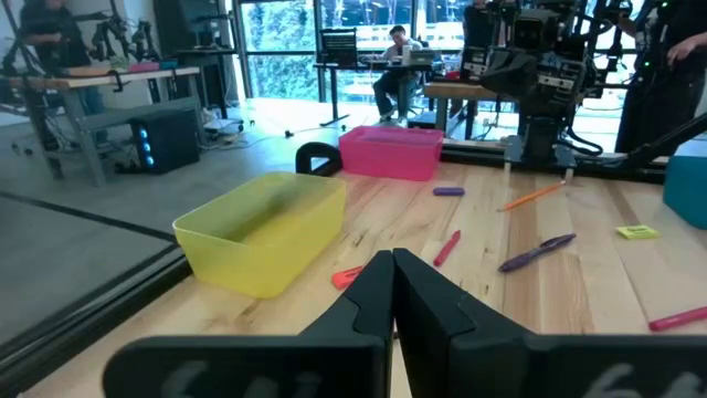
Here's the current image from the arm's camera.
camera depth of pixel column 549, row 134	0.651 m.
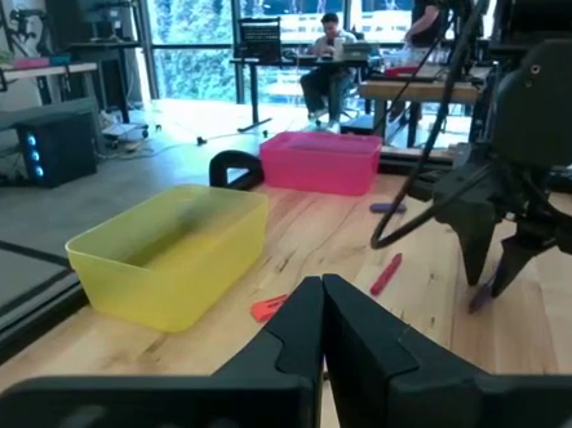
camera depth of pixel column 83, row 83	3.514 m.
